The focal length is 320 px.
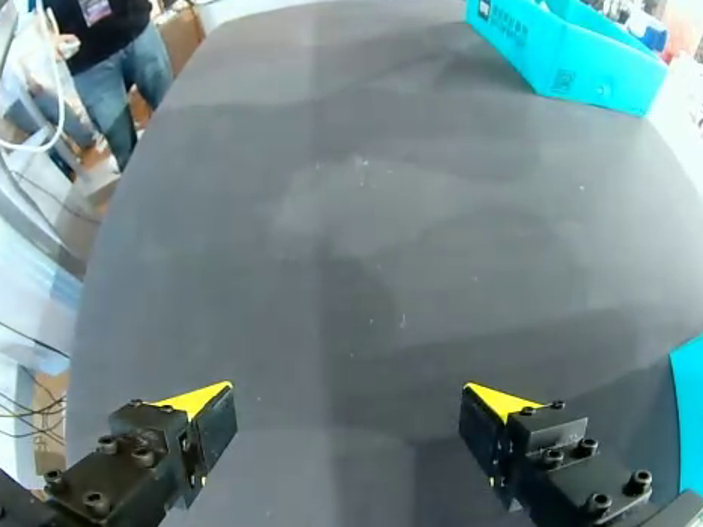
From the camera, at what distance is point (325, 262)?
27.1cm

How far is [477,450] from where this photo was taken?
0.085 metres

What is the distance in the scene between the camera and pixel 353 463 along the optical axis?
19.3 cm

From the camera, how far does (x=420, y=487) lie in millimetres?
181

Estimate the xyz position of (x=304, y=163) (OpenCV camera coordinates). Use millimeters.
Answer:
(-51, -110, 332)

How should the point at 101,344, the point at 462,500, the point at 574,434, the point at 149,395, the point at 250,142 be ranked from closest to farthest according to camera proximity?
the point at 574,434 < the point at 462,500 < the point at 149,395 < the point at 101,344 < the point at 250,142

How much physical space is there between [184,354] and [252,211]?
153mm

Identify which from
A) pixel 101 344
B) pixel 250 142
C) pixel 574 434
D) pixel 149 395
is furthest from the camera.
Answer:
pixel 250 142

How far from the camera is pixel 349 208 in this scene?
29.7 cm

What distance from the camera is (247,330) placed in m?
0.247

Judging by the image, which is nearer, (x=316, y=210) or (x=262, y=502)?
(x=262, y=502)

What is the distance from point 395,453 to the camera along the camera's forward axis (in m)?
0.195

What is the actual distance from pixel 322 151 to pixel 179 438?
32.6cm

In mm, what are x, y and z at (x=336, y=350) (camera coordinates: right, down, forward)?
(-11, 66, 235)

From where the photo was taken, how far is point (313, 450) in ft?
0.653

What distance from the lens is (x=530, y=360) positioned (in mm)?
217

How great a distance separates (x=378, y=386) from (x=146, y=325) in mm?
221

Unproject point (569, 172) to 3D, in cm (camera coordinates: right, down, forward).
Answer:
(26.6, -11.4, 30.9)

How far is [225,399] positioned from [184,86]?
60.9 cm

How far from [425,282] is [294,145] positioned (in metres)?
0.220

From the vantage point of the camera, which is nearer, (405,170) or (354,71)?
(405,170)

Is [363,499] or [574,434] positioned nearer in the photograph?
[574,434]

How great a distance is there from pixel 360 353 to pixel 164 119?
0.482 meters
